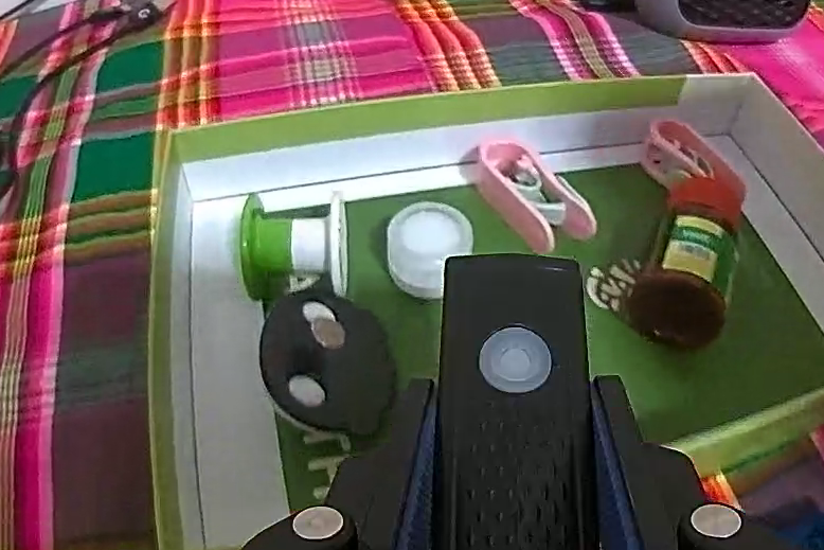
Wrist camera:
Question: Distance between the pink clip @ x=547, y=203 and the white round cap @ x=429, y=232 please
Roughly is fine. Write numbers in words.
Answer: four centimetres

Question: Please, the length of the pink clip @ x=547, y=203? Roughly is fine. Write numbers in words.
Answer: five centimetres

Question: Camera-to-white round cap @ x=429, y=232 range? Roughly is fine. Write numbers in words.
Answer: twenty centimetres

